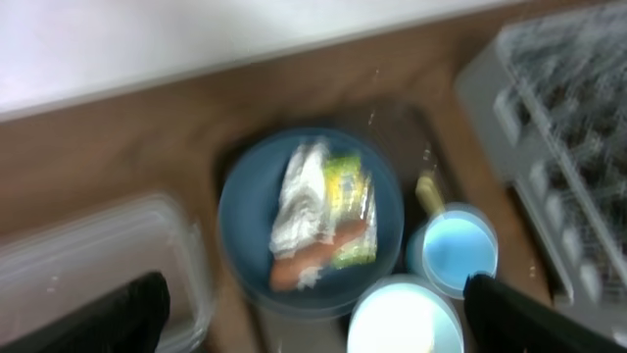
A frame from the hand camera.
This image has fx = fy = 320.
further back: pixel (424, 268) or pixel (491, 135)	pixel (491, 135)
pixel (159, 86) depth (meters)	0.441
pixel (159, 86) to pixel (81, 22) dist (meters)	0.129
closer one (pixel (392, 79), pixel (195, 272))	pixel (195, 272)
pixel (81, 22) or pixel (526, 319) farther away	pixel (81, 22)
